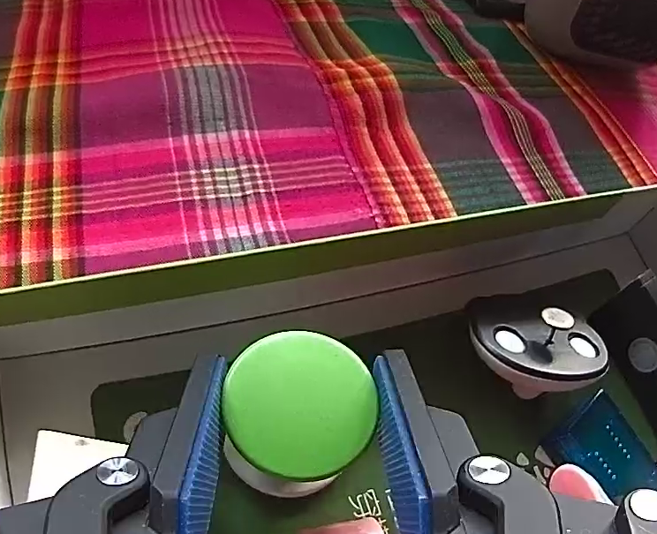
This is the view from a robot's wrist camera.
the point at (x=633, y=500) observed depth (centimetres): 7.0
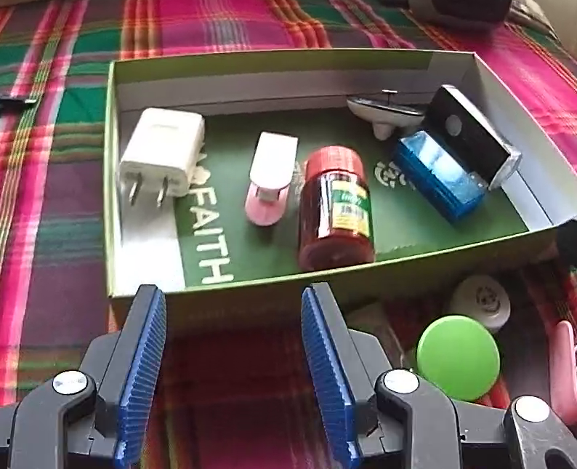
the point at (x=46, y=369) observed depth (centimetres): 14.9
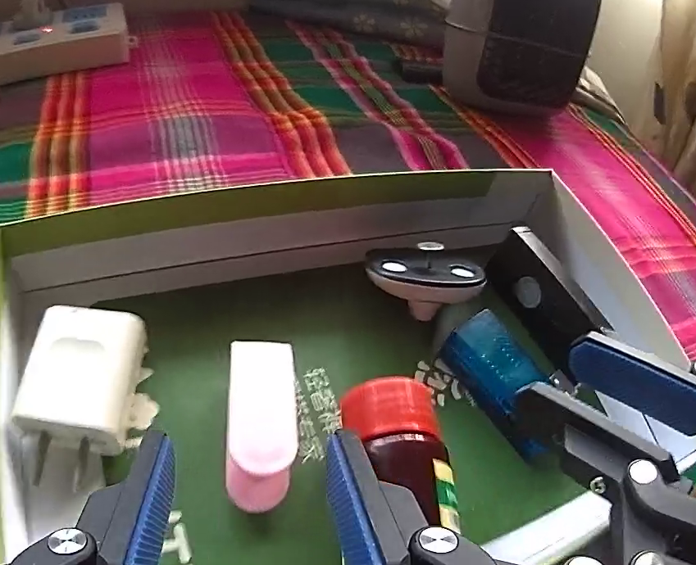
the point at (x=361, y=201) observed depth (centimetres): 19.8
